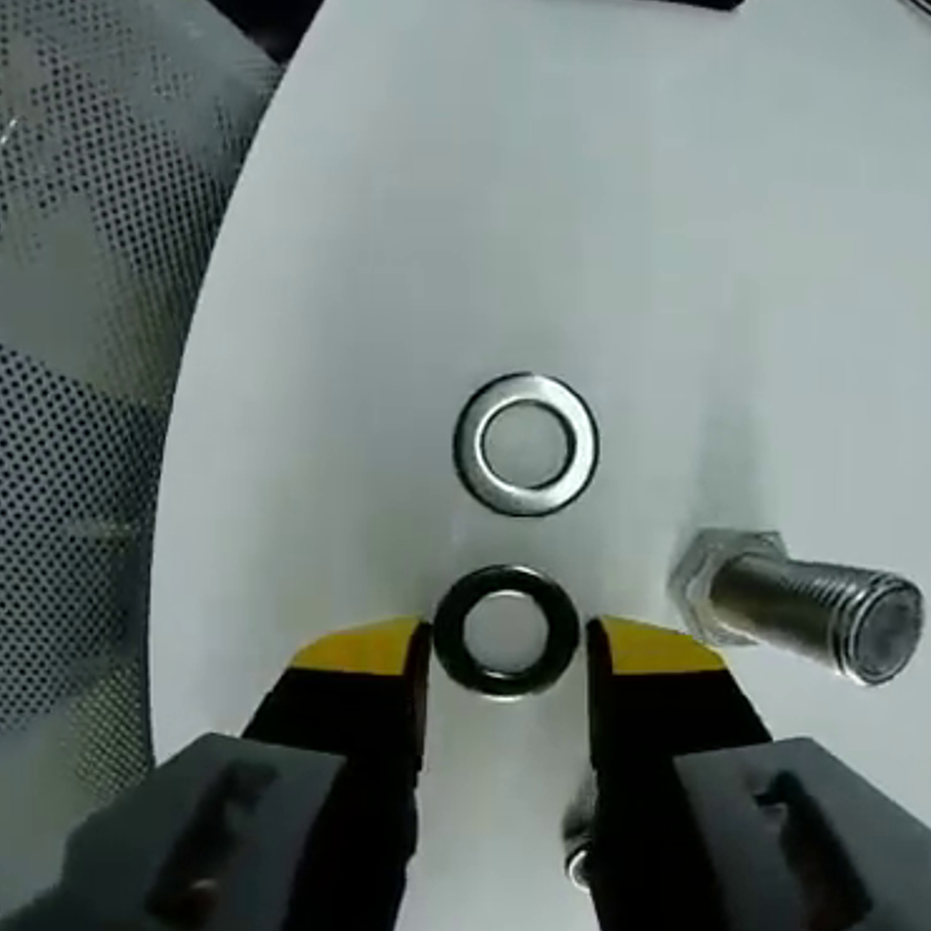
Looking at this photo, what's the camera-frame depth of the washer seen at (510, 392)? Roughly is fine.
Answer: 0.13 metres.
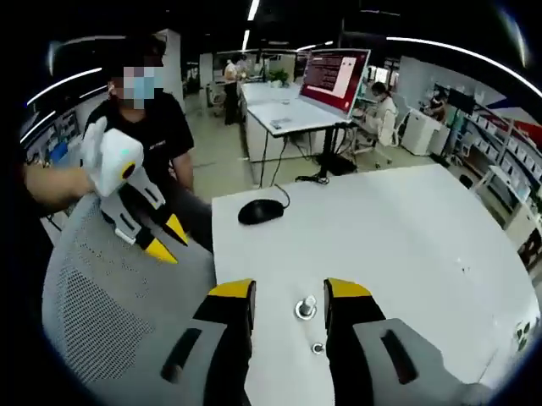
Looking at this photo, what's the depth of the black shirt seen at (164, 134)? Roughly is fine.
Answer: 0.60 metres.
